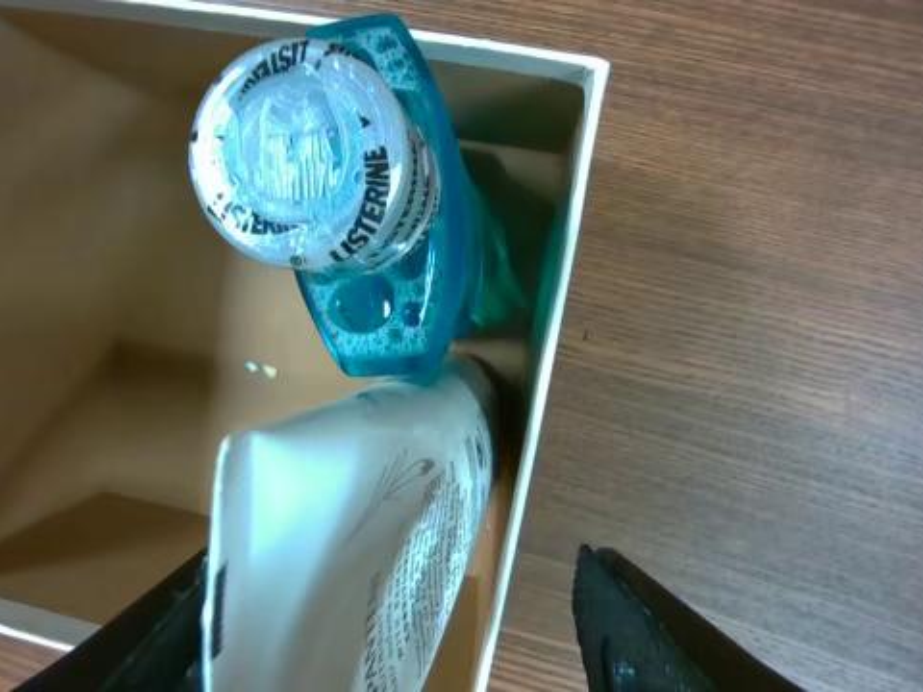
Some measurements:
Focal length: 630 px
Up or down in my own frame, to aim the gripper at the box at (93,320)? Down.
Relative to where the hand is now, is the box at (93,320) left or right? Left.
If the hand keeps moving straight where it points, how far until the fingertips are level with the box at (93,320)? 169mm.
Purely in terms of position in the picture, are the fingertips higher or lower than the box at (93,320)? Lower.
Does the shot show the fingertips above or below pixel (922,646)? Above.
